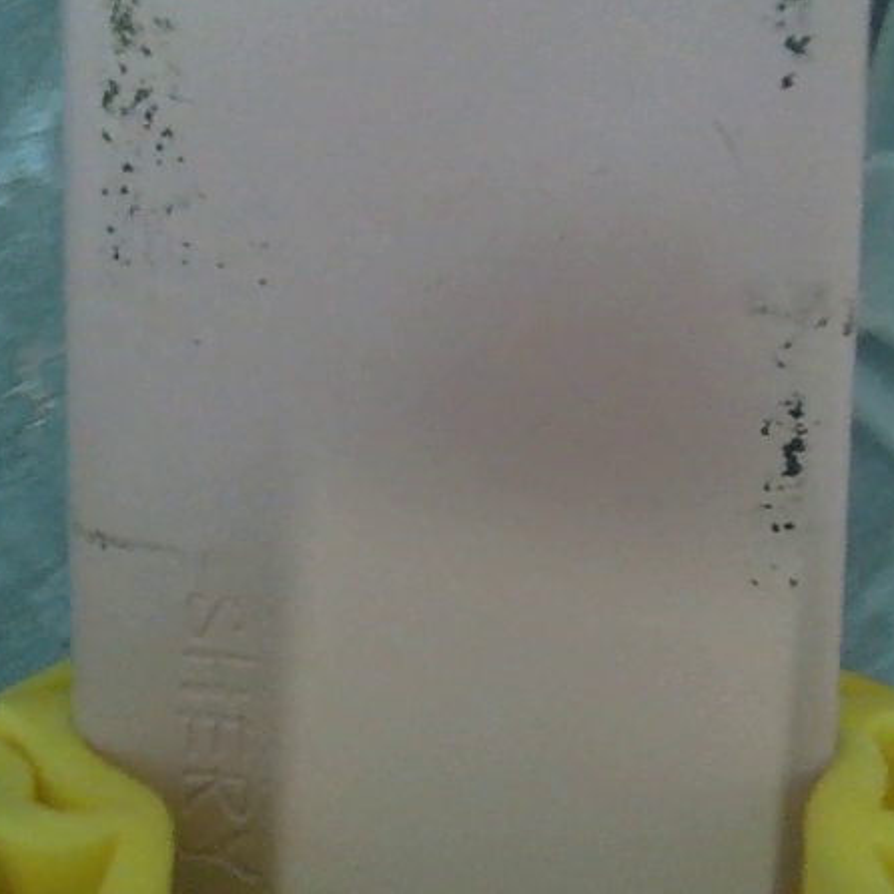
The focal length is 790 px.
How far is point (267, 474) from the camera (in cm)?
6.2
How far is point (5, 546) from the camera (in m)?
0.105
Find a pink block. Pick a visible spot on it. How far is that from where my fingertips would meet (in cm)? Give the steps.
Where the fingertips would meet: at (498, 701), depth ≈ 9.3 cm
Pink block: at (448, 331), depth ≈ 6.1 cm
Forward = object depth - fingertip depth = 6.1 - 9.3 = -3.2 cm
Right of the fingertips ≈ -0.4 cm
Down from the fingertips ≈ -4.1 cm
Distance = sqrt(forward^2 + right^2 + down^2) = sqrt((-3.2)^2 + (-0.4)^2 + (-4.1)^2) = 5.2 cm
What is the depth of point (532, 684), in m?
0.063
